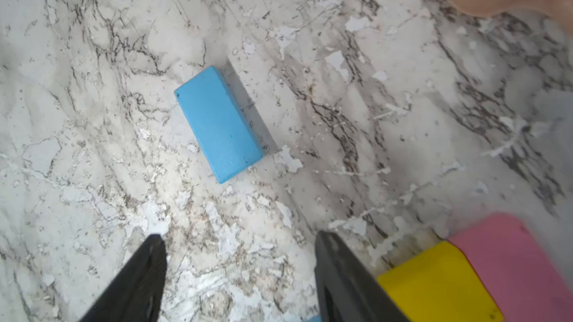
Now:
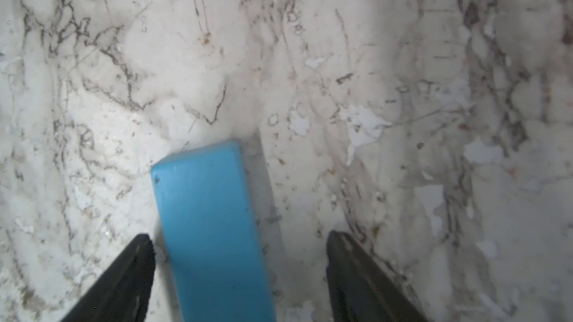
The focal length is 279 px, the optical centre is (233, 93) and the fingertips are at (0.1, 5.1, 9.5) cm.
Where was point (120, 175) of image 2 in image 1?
[161, 112]
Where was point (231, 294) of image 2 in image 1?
[230, 140]
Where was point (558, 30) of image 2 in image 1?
out of view
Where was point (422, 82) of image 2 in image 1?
[309, 0]
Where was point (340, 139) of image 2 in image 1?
[274, 47]
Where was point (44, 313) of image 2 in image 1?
[139, 207]
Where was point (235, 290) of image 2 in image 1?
[232, 137]
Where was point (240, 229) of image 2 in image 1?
[229, 109]
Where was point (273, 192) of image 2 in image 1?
[246, 90]
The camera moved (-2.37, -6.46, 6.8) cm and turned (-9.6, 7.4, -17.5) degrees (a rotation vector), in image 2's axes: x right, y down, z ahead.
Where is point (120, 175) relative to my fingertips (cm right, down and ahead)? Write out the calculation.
Match in image 1: (161, 112)
Lens distortion: small
Without the rotation = (161, 112) rotated by (9.6, -7.4, 17.5) degrees = (125, 36)
Parallax in y = 36 − 175 = -139 px
Pixels from centre = 36 − 93 = -57 px
Depth = (focal length × move down − pixels from centre × move ahead) / parallax = (279 × (-6.46) − (-57) × 6.8) / (-139) = (-1802.34 − (-387.6)) / (-139) = -1414.74 / (-139) = 10.2 cm
Right of the camera ≈ -4.1 cm
Down from the camera ≈ 2.8 cm
Offset = (right, down, depth) − fingertips = (-4.1, 2.8, 10.2) − (0.1, 5.1, 9.5) = (-4.2, -2.3, 0.7) cm
Would closing now pinch that exact spot? no
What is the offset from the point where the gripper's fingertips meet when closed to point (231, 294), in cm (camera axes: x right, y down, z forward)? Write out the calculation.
Match in image 1: (230, 140)
Lens distortion: small
Without the rotation = (230, 140) rotated by (9.6, -7.4, 17.5) degrees = (188, 85)
Parallax in y = 85 − 294 = -209 px
Pixels from centre = 85 − 93 = -8 px
Depth = (focal length × move down − pixels from centre × move ahead) / parallax = (279 × (-6.46) − (-8) × 6.8) / (-209) = (-1802.34 − (-54.4)) / (-209) = -1747.94 / (-209) = 8.4 cm
Right of the camera ≈ -0.1 cm
Down from the camera ≈ 5.6 cm
Offset = (right, down, depth) − fingertips = (-0.1, 5.6, 8.4) − (0.1, 5.1, 9.5) = (-0.2, 0.5, -1.1) cm
Would closing now pinch that exact spot? yes
